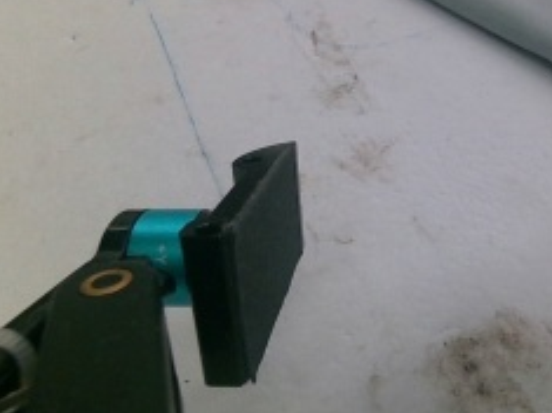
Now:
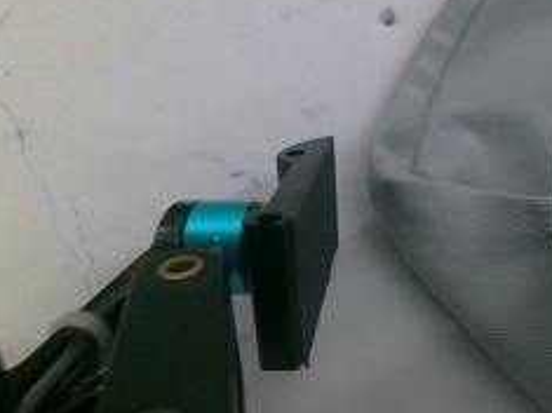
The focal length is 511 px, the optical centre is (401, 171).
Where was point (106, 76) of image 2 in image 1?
out of view
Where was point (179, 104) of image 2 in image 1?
out of view
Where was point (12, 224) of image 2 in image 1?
out of view
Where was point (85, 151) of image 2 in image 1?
out of view
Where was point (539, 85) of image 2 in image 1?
out of view
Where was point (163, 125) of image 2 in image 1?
out of view
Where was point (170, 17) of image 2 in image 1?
out of view
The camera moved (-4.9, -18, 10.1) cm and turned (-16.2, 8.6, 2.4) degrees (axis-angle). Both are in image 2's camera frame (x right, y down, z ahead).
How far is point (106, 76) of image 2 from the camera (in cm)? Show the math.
Match in image 1: out of view, so can't triangulate
Estimated depth ≈ 12.3 cm
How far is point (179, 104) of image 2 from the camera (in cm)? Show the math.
Match in image 1: out of view, so can't triangulate
Estimated depth ≈ 12.1 cm
